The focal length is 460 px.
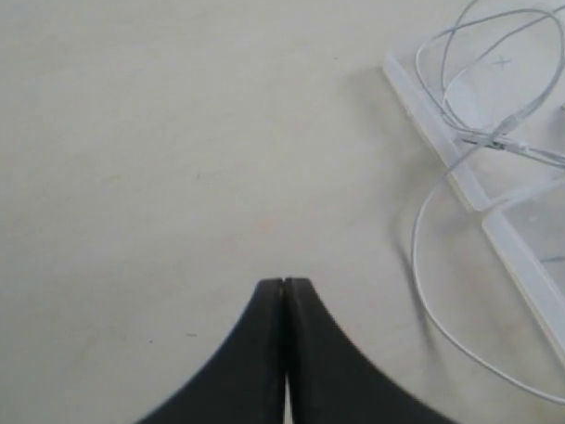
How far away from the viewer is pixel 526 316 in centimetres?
20.6

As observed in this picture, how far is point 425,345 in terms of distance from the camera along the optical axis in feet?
0.660

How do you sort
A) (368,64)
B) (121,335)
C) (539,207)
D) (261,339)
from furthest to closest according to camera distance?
(368,64) > (539,207) > (121,335) > (261,339)

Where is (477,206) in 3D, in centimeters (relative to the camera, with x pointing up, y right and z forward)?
(0.3, 9.3, 22.1)

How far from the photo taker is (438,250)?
214mm

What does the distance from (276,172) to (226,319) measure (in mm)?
73

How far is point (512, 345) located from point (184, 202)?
0.159m

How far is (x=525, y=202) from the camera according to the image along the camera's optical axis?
22.2 cm

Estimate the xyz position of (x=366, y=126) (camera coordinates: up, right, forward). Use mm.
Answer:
(44, 43, 233)

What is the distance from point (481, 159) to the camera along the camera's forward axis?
228 millimetres

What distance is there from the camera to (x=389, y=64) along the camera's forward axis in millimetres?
244

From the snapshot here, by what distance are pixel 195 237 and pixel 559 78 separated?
0.208 metres

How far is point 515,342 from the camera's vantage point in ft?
0.664

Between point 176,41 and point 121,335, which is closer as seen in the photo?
point 121,335

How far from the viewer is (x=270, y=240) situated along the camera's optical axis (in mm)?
214

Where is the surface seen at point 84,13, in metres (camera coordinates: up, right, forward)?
(0.110, -0.110, 0.251)

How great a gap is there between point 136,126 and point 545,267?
20.6 centimetres

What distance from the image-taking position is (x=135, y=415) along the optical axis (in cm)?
19.1

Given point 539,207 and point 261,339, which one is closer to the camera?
point 261,339

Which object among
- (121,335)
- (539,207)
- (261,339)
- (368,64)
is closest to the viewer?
(261,339)

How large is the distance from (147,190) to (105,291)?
0.164ft

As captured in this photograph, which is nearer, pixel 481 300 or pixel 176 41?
pixel 481 300

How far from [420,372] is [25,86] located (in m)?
0.237
